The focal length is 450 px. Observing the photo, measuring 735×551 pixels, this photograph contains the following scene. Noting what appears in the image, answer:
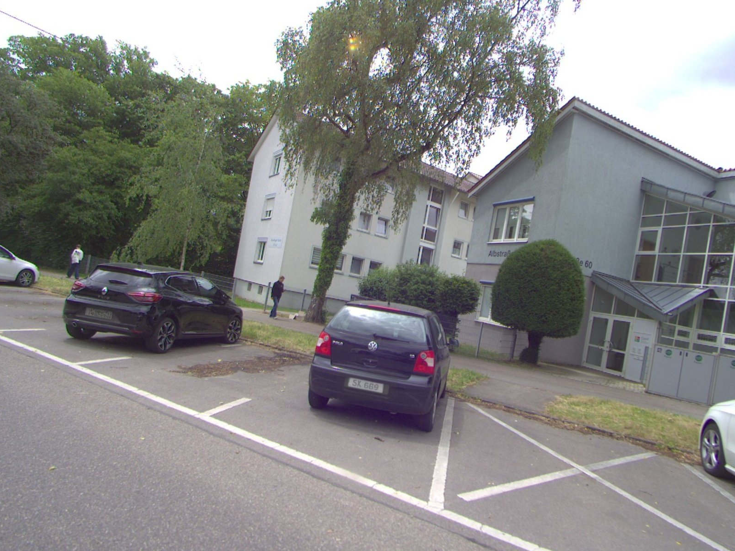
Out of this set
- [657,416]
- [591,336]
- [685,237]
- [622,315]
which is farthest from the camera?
[685,237]

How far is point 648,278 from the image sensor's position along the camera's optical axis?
18900 mm

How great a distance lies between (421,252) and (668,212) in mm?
13812

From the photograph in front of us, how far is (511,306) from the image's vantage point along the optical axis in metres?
13.8

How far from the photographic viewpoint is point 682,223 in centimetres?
1949

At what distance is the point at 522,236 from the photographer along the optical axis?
875 inches

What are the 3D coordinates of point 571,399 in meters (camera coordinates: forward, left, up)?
(8.71, -4.04, -2.35)

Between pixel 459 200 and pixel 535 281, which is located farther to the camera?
pixel 459 200

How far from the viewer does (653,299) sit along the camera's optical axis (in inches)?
629

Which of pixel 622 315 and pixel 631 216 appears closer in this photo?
pixel 622 315

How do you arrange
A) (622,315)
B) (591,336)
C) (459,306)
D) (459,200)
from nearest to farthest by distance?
1. (459,306)
2. (622,315)
3. (591,336)
4. (459,200)

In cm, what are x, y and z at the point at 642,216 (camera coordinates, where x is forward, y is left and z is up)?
(1825, -1139, 235)

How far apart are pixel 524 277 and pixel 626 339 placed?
775cm

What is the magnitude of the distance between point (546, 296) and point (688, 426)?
6340 mm

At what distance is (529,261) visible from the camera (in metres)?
13.8

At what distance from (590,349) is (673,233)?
6.83 m

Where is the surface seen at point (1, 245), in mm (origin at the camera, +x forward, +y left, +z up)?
(33724, 25943, 2025)

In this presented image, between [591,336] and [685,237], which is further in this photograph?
[685,237]

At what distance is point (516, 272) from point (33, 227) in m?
28.8

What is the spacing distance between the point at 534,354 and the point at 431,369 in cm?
1080

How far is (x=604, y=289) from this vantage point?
17.0 metres

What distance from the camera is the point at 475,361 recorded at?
12869 mm

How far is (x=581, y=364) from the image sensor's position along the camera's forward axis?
17.3 meters
